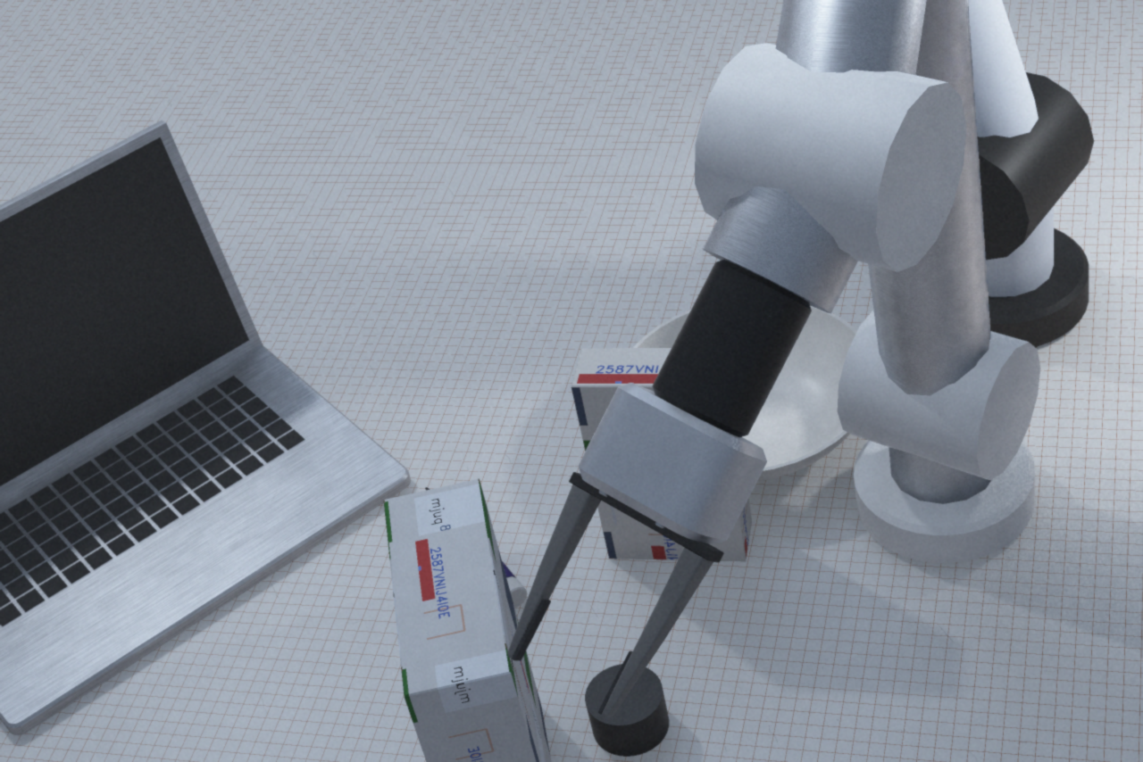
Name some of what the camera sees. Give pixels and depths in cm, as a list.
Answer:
- box [459, 631]: 106.0 cm

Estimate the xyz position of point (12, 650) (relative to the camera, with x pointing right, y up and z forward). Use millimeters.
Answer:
(-397, -191, 1390)

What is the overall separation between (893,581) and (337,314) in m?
0.558

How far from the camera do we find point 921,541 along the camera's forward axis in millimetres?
1309

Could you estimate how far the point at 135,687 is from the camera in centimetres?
136.0

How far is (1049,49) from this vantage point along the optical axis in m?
1.761

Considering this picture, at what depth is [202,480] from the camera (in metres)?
1.491

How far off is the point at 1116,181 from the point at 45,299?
0.860 meters

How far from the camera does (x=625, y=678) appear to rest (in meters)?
0.967

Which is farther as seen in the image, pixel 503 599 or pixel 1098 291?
pixel 1098 291

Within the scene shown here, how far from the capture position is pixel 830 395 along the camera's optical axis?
1.449 m

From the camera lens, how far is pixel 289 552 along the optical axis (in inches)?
55.91

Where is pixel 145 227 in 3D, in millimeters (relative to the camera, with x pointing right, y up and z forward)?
(-331, 120, 1518)

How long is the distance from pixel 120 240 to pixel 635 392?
67.5cm

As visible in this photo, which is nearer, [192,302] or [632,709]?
[632,709]

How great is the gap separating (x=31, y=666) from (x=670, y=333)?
1.724 ft

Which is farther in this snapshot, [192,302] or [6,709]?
[192,302]

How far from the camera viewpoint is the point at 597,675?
125.7 centimetres
